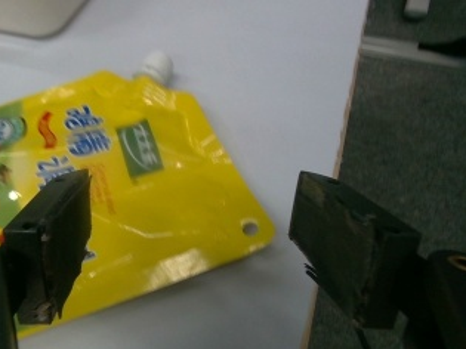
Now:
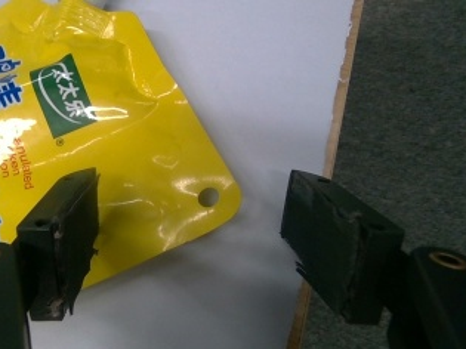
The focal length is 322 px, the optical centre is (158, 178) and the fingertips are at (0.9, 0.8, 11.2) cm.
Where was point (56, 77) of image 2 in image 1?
[137, 134]
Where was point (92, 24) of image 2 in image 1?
[159, 98]
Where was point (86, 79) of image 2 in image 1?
[157, 137]
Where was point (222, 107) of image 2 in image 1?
[255, 169]
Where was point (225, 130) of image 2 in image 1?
[258, 187]
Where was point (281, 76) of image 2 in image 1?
[296, 150]
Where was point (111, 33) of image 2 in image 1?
[173, 106]
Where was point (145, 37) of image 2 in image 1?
[200, 112]
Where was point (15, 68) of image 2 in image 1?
[100, 124]
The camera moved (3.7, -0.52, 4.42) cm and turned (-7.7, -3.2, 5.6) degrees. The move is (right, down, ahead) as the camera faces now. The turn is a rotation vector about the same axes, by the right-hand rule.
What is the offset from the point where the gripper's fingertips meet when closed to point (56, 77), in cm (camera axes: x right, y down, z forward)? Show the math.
In image 1: (137, 134)
Lens distortion: small
With the camera's turn undone = (137, 134) rotated by (7.7, 3.2, -5.6) degrees = (148, 91)
Shift in x = 148 − 56 = 92 px
Pixels from centre = 148 − 158 = -10 px
Depth = (focal length × move right − pixels from centre × move ahead) ÷ shift = (322 × 3.7 − (-10) × 4.42) ÷ 92 = (1191.4 − (-44.2)) ÷ 92 = 1235.6 ÷ 92 = 13.4 cm
Right of the camera = (x − centre x) × depth ÷ focal length = (56 − 158) × 13.4 ÷ 322 = -4.2 cm
Down from the camera = (y − centre y) × depth ÷ focal length = (77 − 178) × 13.4 ÷ 322 = -4.2 cm
From the fingertips = (right, down, depth) − fingertips = (-4.2, -4.2, 13.4) − (0.9, 0.8, 11.2) = (-5.1, -5.0, 2.2) cm
Between the fingers? no
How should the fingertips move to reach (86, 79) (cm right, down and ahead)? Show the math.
In image 1: (157, 137)
Lens distortion: small
With the camera's turn undone = (157, 137) rotated by (7.7, 3.2, -5.6) degrees = (169, 91)
Shift in x = 169 − 86 = 83 px
Pixels from centre = 169 − 158 = 11 px
Depth = (focal length × move right − pixels from centre × move ahead) ÷ shift = (322 × 3.7 − 11 × 4.42) ÷ 83 = (1191.4 − 48.62) ÷ 83 = 1142.78 ÷ 83 = 13.8 cm
Right of the camera = (x − centre x) × depth ÷ focal length = (86 − 158) × 13.8 ÷ 322 = -3.1 cm
Down from the camera = (y − centre y) × depth ÷ focal length = (79 − 178) × 13.8 ÷ 322 = -4.2 cm
From the fingertips = (right, down, depth) − fingertips = (-3.1, -4.2, 13.8) − (0.9, 0.8, 11.2) = (-4.0, -5.0, 2.6) cm
Between the fingers? no
